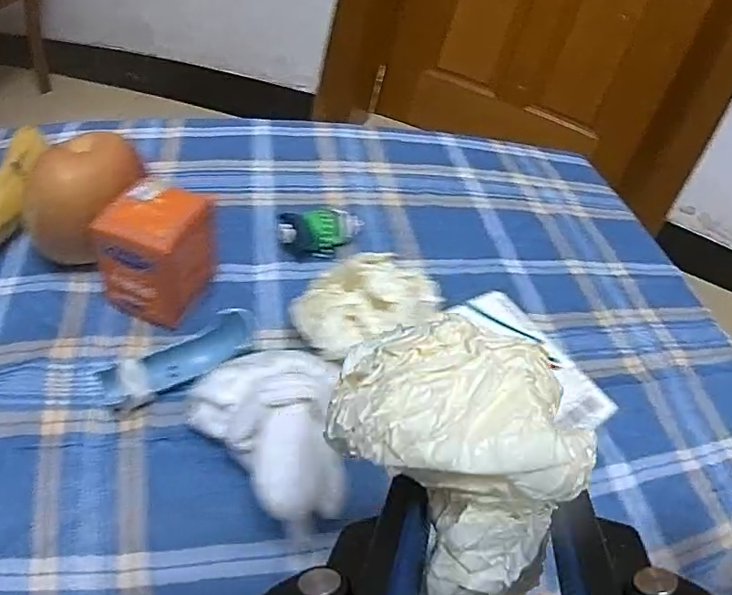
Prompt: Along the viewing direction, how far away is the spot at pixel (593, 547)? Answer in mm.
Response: Around 78 millimetres.

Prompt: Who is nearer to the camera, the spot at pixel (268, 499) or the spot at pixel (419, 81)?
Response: The spot at pixel (268, 499).

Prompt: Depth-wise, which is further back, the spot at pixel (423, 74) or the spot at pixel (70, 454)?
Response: The spot at pixel (423, 74).

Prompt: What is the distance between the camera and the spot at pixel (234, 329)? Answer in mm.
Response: Around 238 millimetres.

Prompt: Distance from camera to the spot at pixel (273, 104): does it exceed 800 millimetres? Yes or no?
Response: Yes.

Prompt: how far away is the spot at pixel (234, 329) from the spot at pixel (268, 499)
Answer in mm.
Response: Around 88 millimetres.

